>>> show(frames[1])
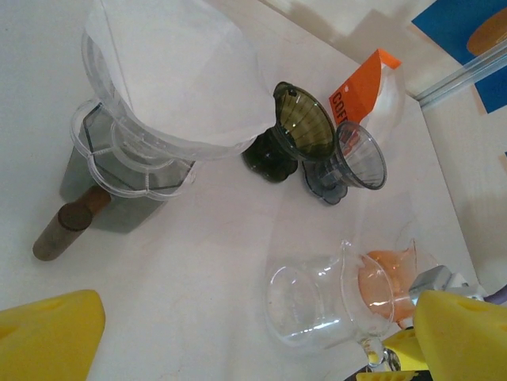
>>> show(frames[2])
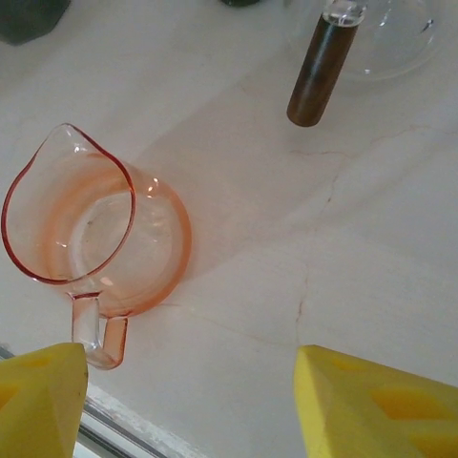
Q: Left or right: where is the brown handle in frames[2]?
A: Right
